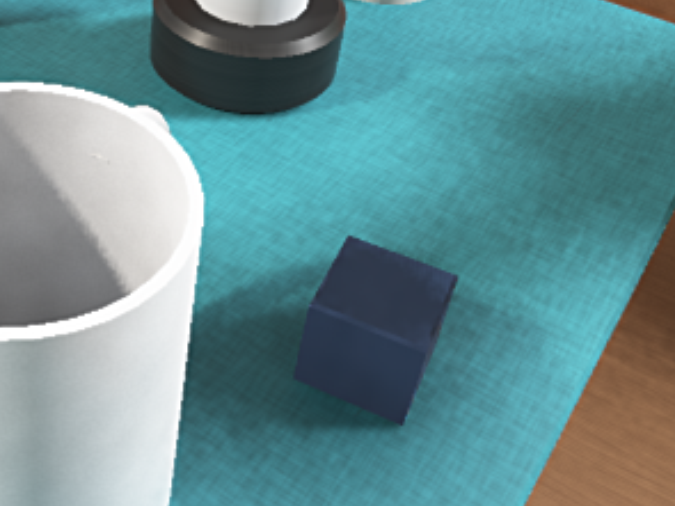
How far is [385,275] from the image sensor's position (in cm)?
33.8

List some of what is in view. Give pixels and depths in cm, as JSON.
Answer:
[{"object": "cube", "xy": [374, 328], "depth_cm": 32.2}]

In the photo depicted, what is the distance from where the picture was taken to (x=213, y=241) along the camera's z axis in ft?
1.267

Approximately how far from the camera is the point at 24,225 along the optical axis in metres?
0.291

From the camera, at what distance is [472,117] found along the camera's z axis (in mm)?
467

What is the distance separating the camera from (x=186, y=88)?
1.433ft

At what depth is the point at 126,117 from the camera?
25.9cm
